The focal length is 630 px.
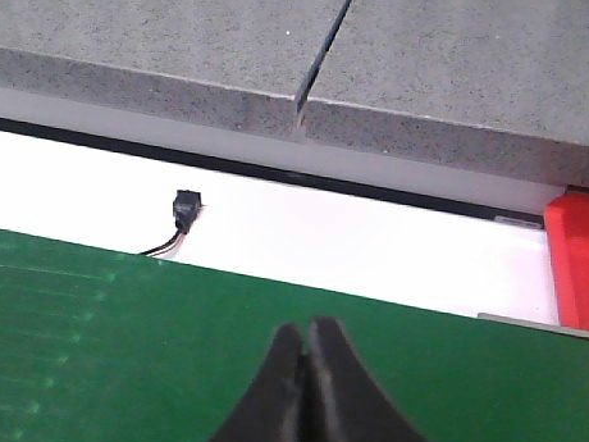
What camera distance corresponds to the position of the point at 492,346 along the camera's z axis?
0.353 meters

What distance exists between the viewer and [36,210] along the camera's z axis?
524 millimetres

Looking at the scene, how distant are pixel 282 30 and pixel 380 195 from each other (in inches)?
7.05

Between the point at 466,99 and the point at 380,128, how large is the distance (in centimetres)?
7.5

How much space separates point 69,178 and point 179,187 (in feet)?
0.318

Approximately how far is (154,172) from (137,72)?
0.311ft

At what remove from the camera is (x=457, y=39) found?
0.585 m

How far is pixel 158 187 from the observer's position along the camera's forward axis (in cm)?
55.1

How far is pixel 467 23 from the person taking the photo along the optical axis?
24.07 inches

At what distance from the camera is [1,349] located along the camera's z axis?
0.340 m

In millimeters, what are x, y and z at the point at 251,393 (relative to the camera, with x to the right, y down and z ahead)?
(-6, 24, 89)

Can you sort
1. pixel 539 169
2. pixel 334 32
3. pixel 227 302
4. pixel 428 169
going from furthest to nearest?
1. pixel 334 32
2. pixel 428 169
3. pixel 539 169
4. pixel 227 302

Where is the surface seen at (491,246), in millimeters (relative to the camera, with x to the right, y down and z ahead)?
(160, 21, 515)

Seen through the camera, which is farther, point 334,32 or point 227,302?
point 334,32

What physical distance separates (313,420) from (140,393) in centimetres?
25.1

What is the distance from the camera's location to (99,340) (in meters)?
0.347

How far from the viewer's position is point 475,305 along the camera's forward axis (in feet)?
1.539

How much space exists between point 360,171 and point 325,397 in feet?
1.518

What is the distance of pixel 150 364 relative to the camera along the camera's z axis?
1.105 feet

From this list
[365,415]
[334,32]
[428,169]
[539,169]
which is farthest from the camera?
[334,32]

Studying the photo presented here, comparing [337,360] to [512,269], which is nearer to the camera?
[337,360]

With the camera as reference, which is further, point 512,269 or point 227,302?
point 512,269

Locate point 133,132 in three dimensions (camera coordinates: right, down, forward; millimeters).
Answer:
(-146, -81, 574)
